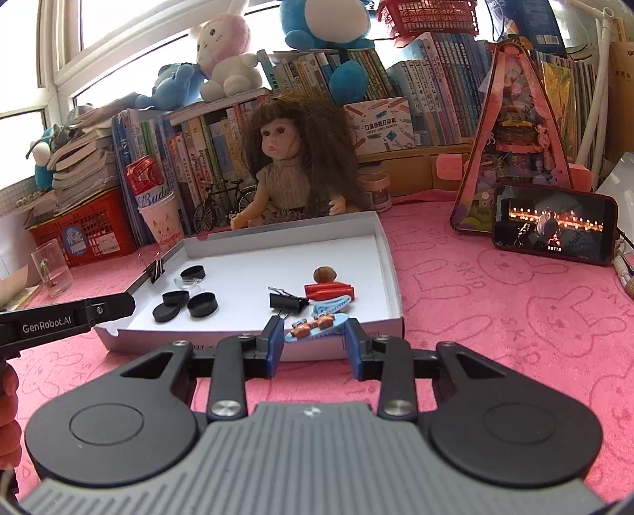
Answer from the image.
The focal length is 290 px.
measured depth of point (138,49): 57 cm.
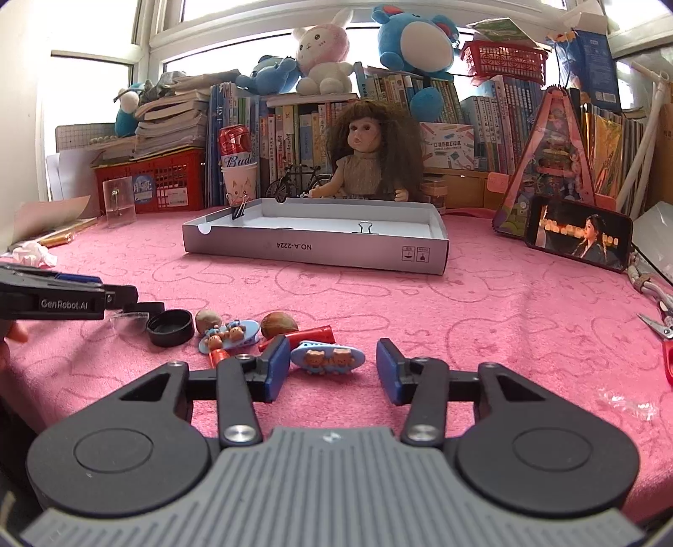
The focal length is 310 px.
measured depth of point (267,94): 67 cm.
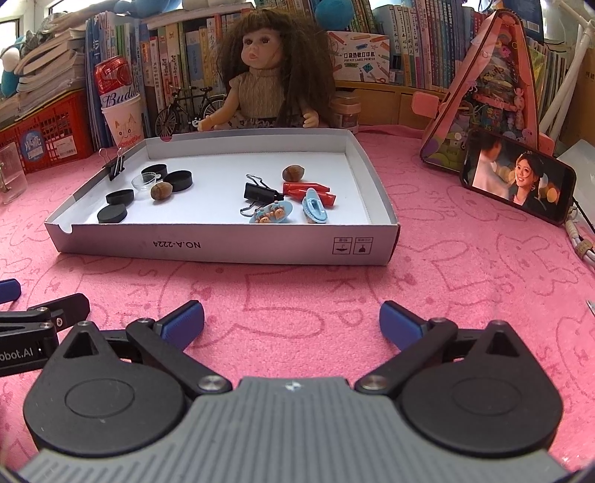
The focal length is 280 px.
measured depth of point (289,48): 33 cm.
